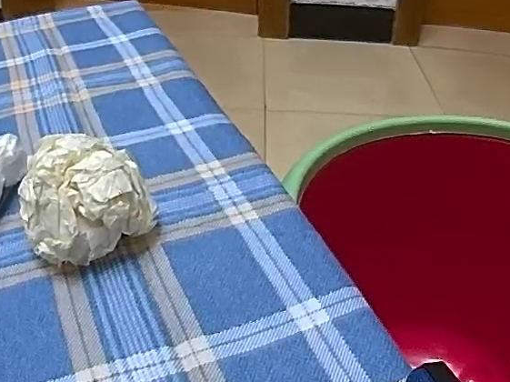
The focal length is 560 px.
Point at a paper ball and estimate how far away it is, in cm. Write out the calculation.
Position in the image: (85, 195)
Endpoints: (55, 135), (104, 256)
Size in the image = √((104 - 55)² + (256 - 135)²) = 131 px
True size ≈ 5.6 cm
Depth = focal length × true size / size in the image = 560 × 5.6 / 131 = 23.9 cm
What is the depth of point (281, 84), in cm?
151.4
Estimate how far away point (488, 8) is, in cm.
176.4
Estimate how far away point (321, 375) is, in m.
0.188
